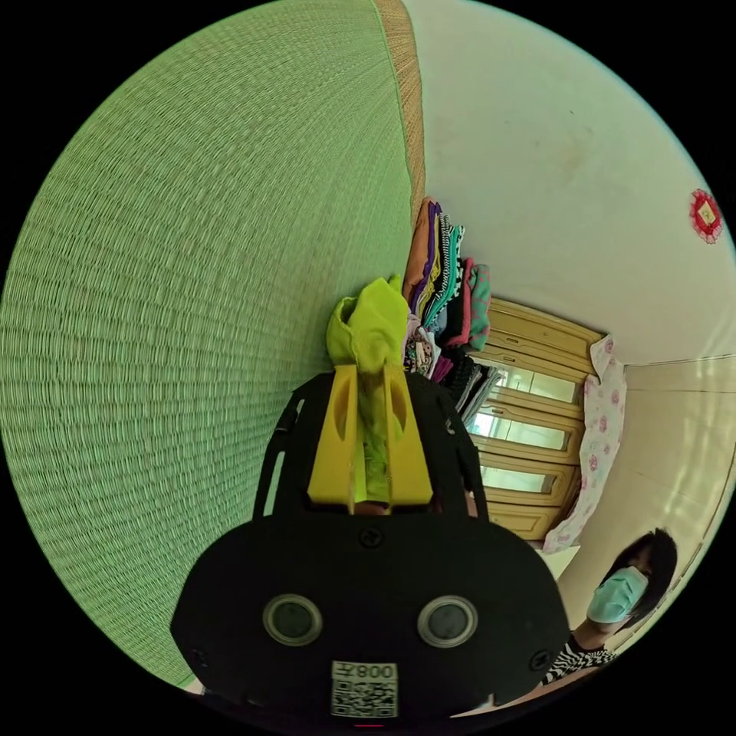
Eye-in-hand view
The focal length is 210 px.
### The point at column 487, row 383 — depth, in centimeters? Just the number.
105.7

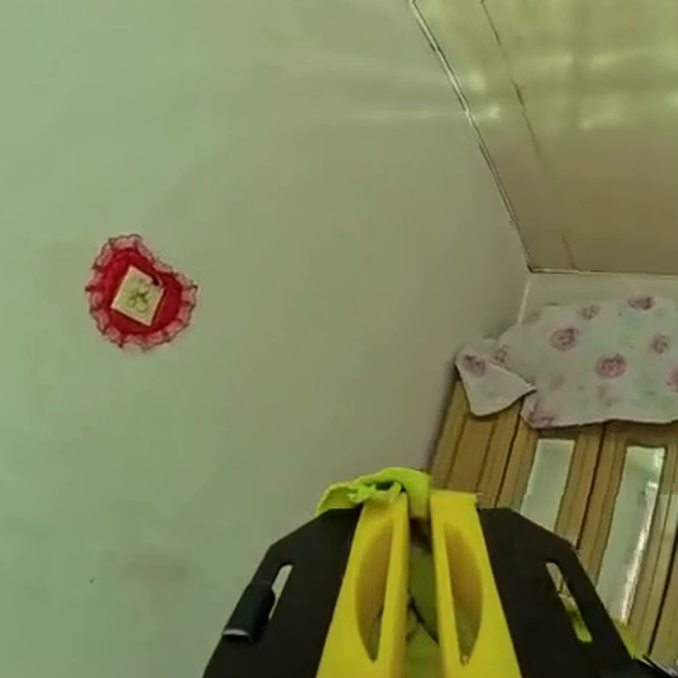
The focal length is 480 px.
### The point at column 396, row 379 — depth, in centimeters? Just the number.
200.2

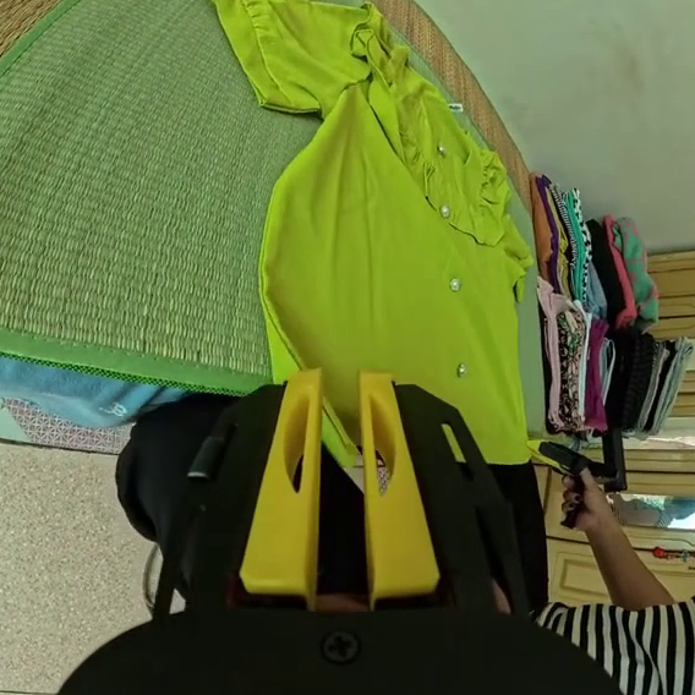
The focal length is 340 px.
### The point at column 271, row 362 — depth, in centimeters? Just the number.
26.7

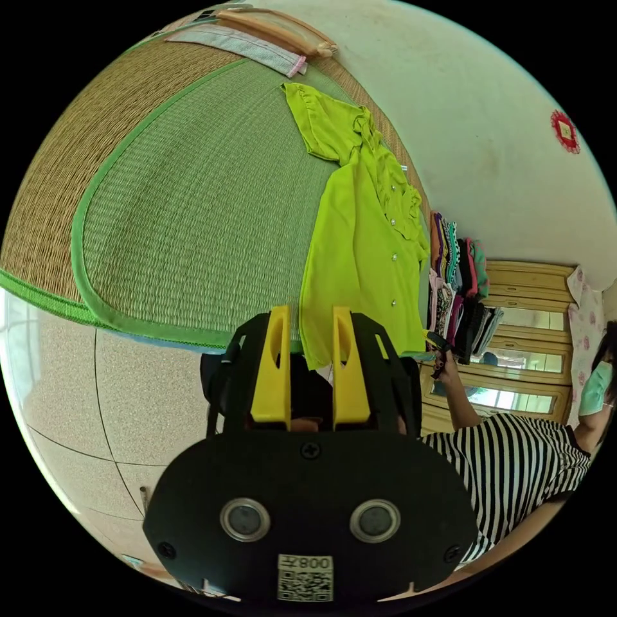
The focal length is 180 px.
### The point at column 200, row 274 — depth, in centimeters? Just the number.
15.2

